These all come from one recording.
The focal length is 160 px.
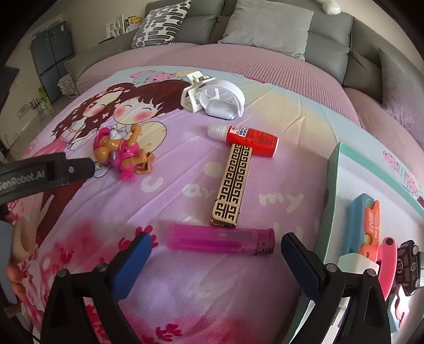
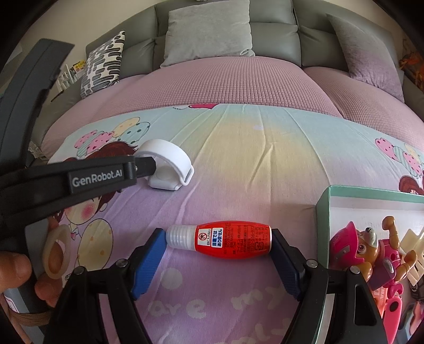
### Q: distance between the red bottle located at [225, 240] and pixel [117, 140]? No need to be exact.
Around 9 inches

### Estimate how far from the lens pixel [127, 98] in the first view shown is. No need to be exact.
Around 9 inches

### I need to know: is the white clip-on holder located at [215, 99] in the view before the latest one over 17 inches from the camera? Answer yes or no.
No

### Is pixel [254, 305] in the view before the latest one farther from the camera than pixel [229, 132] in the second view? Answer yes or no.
No

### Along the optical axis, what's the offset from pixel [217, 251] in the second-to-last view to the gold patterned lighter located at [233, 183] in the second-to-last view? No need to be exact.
Around 1 inch

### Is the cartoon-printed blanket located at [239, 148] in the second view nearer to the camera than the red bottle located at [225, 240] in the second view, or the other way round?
The red bottle

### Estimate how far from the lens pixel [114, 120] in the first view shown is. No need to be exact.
Around 8 inches

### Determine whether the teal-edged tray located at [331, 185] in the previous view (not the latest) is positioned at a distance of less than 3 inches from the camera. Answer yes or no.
No

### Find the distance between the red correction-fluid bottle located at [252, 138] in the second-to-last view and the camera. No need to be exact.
Around 6 inches

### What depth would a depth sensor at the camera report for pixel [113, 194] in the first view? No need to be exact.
Around 5 inches

